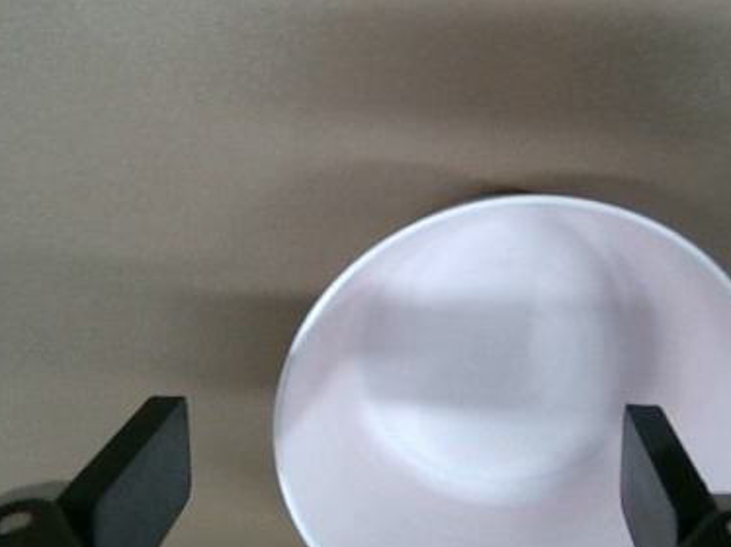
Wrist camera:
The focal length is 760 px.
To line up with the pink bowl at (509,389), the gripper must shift right.
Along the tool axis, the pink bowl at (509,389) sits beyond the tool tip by 0.06 meters.
